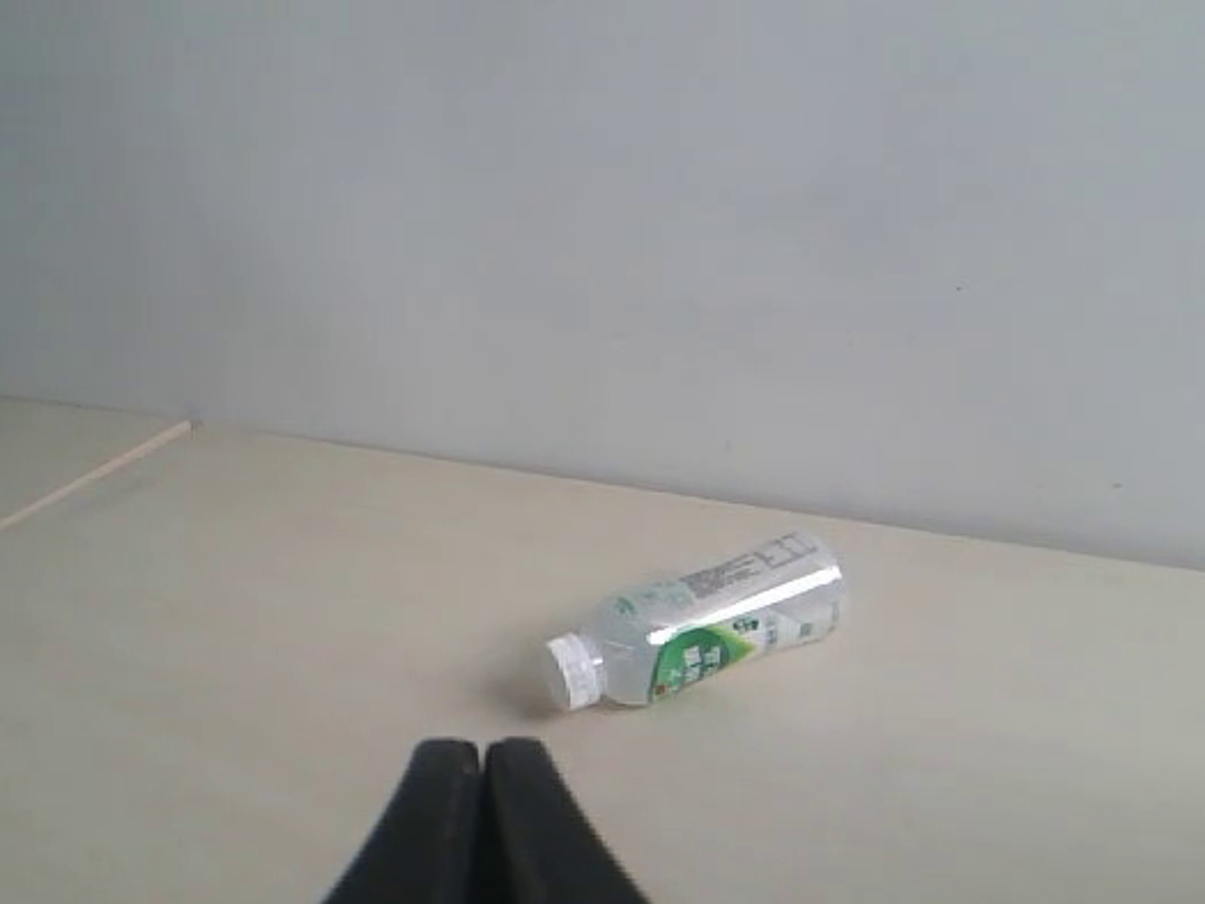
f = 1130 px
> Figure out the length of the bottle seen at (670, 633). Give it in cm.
About 17.7 cm, I think.
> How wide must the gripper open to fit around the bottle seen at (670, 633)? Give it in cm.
Looks like 5.3 cm.
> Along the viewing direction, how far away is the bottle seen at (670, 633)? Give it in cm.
The depth is 61.5 cm.
